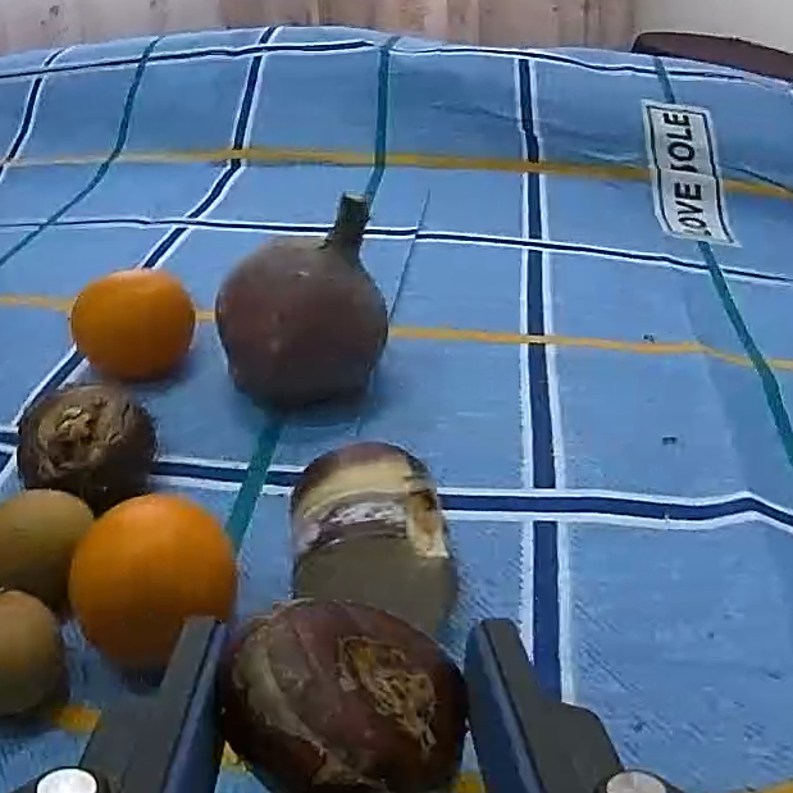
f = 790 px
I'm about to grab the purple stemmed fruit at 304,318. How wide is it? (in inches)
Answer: Approximately 1.9 in
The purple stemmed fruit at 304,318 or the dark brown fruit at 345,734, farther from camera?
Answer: The purple stemmed fruit
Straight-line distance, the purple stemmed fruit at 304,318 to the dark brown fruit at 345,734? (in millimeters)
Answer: Approximately 131 mm
